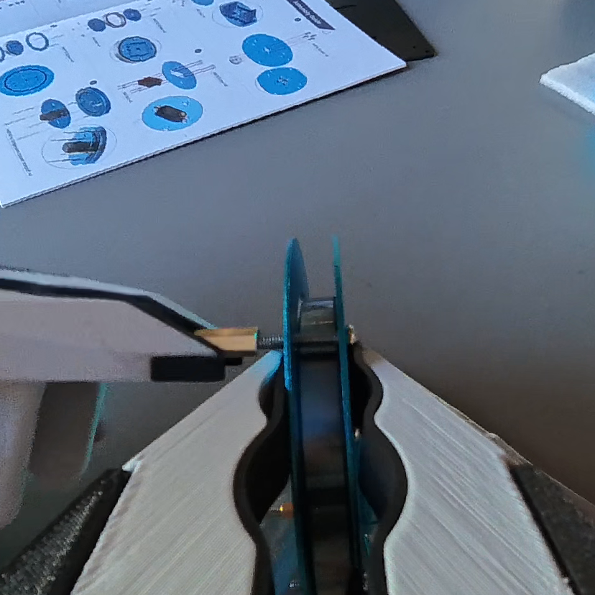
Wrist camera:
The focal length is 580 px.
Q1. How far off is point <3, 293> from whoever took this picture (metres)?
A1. Point <3, 293> sits 0.132 metres from the camera.

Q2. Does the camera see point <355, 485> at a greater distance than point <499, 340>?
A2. no

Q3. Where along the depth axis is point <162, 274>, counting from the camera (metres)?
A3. Point <162, 274> appears at a camera distance of 0.319 metres.

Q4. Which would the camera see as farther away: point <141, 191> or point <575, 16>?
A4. Between point <141, 191> and point <575, 16>, the one lying at greater depth is point <575, 16>.

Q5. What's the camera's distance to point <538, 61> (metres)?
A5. Point <538, 61> lies at roughly 0.449 metres from the camera.

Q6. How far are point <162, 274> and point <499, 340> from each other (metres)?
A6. The segment joining point <162, 274> and point <499, 340> has a length of 0.176 metres.

